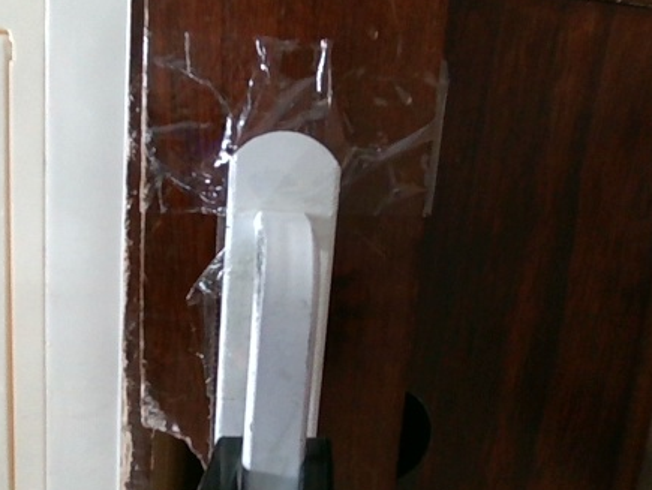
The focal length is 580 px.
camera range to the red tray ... Not in view
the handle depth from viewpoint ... 5.3 inches
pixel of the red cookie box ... Not in the image
